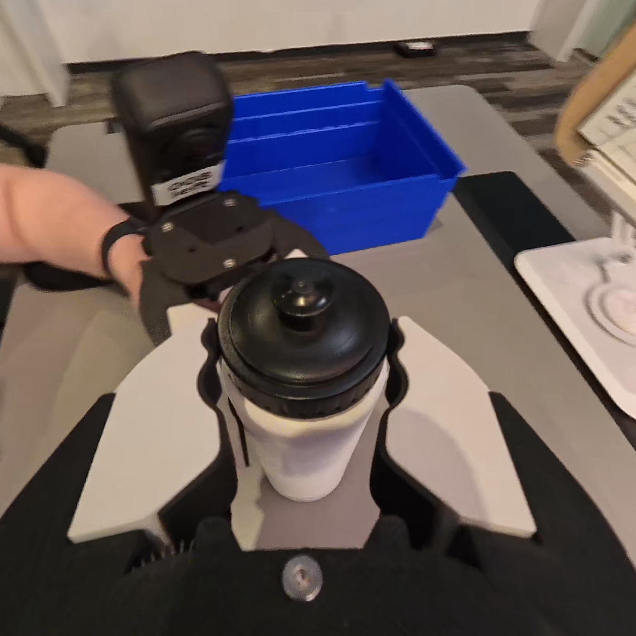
What is the depth value of pixel 351,389?
11.7 centimetres

Which is the far one, pixel 192,314 or pixel 151,87?
pixel 192,314

How far is pixel 589,111 from me, looking through this camera?
33.7 centimetres

